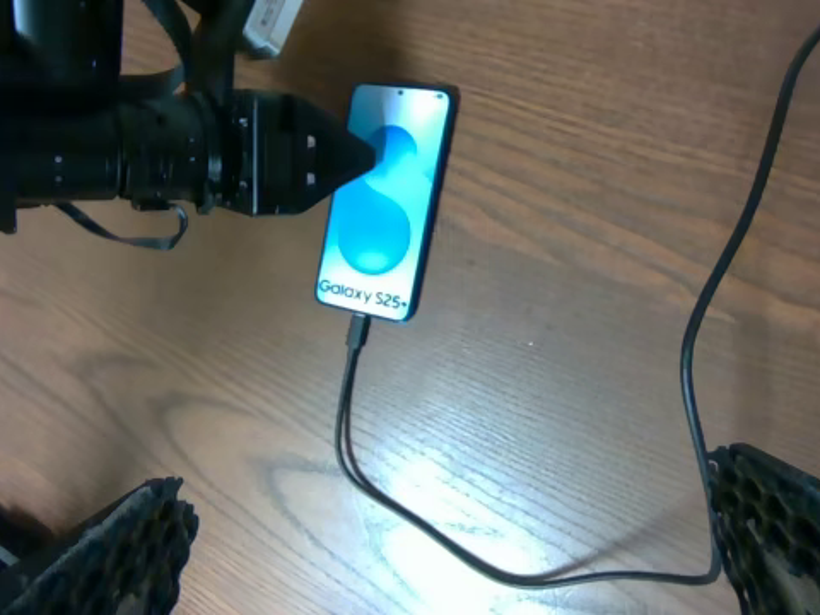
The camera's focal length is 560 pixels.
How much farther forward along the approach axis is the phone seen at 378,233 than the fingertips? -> 29.3 cm
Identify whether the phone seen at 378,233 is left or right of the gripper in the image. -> left
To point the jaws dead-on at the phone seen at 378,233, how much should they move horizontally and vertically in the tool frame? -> 3.6 cm to the left / 4.2 cm down
